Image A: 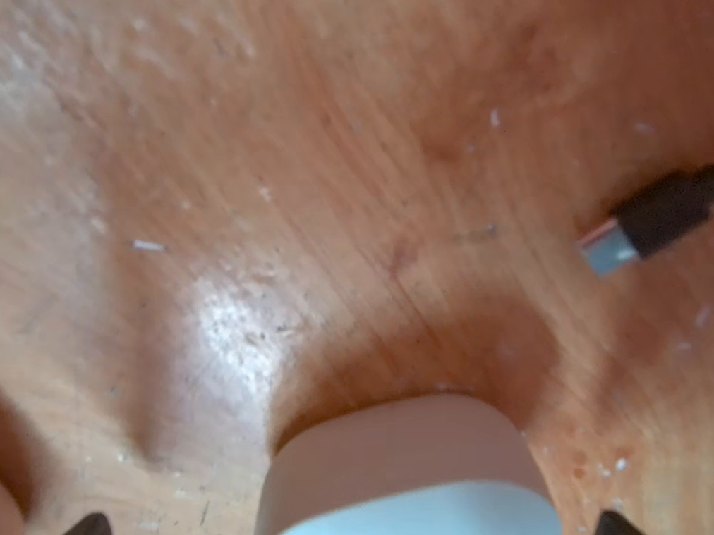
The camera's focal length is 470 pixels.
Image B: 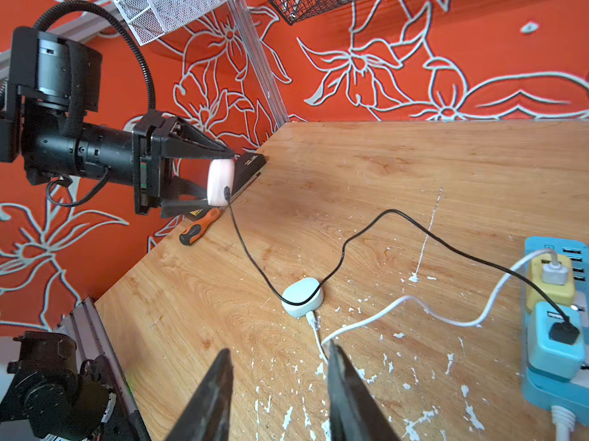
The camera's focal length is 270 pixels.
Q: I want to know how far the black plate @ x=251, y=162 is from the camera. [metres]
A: 0.739 metres
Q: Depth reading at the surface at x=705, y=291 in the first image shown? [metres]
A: 0.097 metres
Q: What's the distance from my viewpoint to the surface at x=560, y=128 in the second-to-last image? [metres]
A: 0.079 metres
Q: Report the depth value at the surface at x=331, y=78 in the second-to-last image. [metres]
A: 0.072 metres
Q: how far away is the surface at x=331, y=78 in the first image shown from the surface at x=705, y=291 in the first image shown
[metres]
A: 0.084 metres
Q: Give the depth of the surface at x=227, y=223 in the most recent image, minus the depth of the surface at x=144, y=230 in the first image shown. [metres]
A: 0.539 metres
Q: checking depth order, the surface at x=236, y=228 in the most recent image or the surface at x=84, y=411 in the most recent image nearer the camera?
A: the surface at x=84, y=411 in the most recent image
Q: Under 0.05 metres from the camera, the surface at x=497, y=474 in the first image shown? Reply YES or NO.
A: NO
